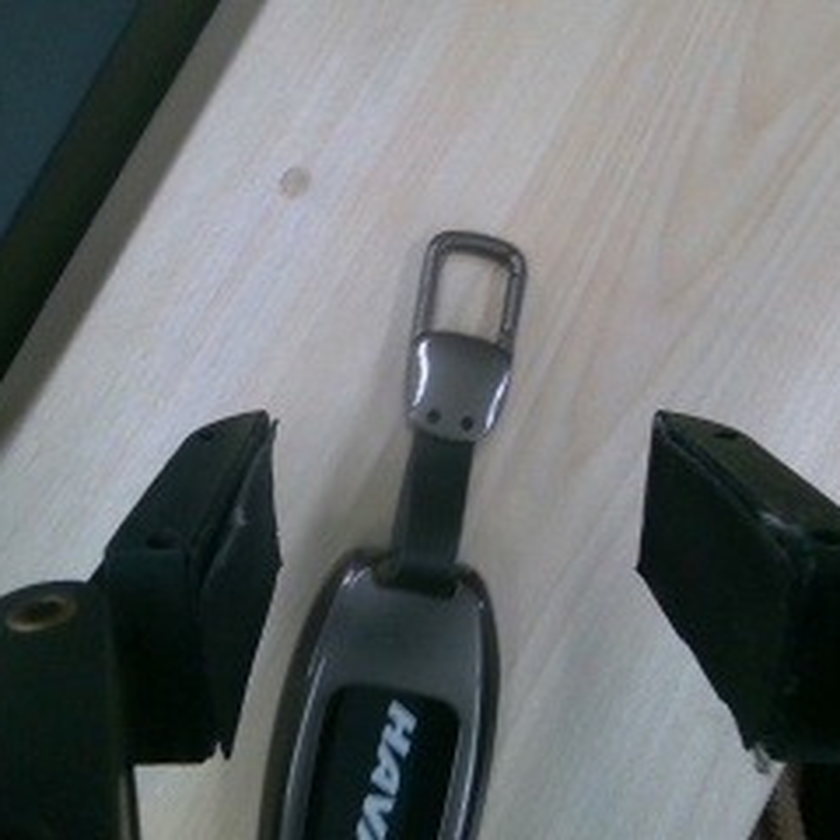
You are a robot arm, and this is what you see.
[request] In a Cartesian frame with y pointing up over the image, would subtracting the y of the metal buckle near column 456, row 362 from the y of the black car key fob near column 379, row 754 give a positive or negative number?
[reply] negative
[request] Which is safer from a crop that removes the top part of the photo, the metal buckle near column 456, row 362 or the black car key fob near column 379, row 754?
[reply] the black car key fob
